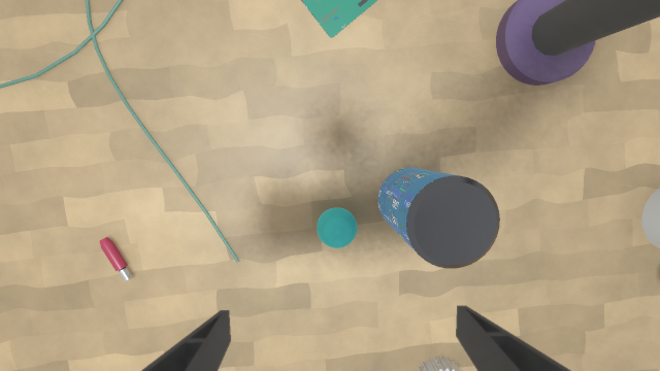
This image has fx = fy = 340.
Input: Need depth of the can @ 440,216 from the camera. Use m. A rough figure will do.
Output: 0.23 m.
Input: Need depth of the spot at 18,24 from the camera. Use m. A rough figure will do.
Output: 0.32 m.
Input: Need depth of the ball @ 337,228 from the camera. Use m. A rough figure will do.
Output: 0.31 m.
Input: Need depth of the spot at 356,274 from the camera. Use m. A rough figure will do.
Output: 0.36 m.
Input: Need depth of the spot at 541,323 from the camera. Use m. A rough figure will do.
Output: 0.37 m.
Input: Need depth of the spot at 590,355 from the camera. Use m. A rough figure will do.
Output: 0.38 m.
